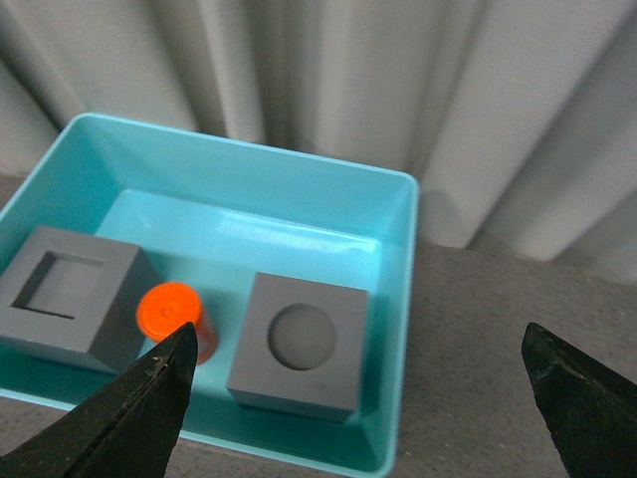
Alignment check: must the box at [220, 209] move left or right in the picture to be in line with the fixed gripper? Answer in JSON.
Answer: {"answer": "right"}
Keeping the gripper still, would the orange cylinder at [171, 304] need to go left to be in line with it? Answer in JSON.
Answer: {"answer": false}
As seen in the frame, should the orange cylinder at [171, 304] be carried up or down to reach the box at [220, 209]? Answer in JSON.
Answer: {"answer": "up"}
